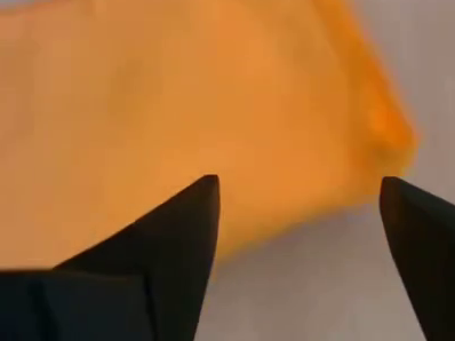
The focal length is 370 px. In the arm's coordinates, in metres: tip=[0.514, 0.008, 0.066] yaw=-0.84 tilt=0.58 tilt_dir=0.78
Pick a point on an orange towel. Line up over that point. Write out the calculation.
Orange towel: pixel (192, 70)
Going straight down, the gripper lands at: (300, 205)
Offset right in the image ≈ -0.052 m
Offset up in the image ≈ 0.064 m
Image right, in the arm's axes = (cos(yaw), sin(yaw)) = (cos(-0.84), sin(-0.84)) = (0.667, -0.745)
Image up, in the arm's axes = (-sin(yaw), cos(yaw)) = (0.745, 0.667)
Move = offset right × image right + offset up × image up = -0.052 × (0.667, -0.745) + 0.064 × (0.745, 0.667) = (0.013, 0.081) m
New position = tip + move = (0.514, 0.008) + (0.013, 0.081) = (0.527, 0.089) m
Length of the move = √(0.013² + 0.081²) = 0.082 m
Lined up already (within 0.02 m)? 0.082 ≥ 0.02, so no
